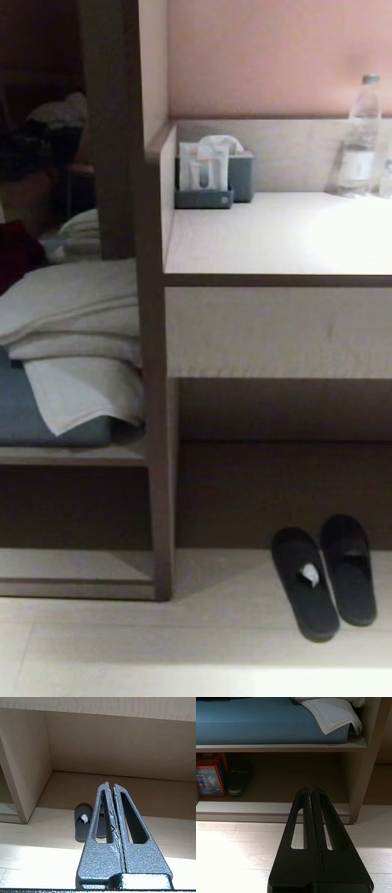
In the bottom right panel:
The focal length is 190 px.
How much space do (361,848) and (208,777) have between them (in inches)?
31.25

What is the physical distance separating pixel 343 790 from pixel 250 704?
1.980 feet

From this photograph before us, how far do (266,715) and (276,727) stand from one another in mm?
56

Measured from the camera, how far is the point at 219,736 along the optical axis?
69.8 centimetres

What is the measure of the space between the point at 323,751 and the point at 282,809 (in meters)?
0.373

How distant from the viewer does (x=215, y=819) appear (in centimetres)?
98.8

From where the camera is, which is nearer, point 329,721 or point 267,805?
point 329,721

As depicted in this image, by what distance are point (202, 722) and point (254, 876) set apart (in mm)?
620

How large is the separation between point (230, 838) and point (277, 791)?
13.23 inches

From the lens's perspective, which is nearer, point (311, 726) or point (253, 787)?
point (311, 726)

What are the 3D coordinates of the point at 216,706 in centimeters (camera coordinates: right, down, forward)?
(-29.7, -33.9, 74.4)

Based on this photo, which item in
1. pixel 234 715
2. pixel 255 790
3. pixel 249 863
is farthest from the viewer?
pixel 255 790

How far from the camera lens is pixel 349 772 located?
95.6cm

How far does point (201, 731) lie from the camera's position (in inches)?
27.14

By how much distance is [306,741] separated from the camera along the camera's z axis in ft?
2.291

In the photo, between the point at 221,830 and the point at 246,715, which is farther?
the point at 221,830

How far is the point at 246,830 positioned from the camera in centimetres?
95.2

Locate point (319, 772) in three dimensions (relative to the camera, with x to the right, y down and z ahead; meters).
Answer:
(0.151, -0.130, 1.136)

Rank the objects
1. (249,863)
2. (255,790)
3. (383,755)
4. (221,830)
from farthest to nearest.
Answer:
1. (383,755)
2. (255,790)
3. (221,830)
4. (249,863)

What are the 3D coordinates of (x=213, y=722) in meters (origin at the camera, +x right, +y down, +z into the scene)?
(-0.281, -0.253, 0.677)

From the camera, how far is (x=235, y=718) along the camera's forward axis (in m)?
0.683

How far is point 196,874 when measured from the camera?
0.797 meters

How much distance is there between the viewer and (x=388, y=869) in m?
0.786
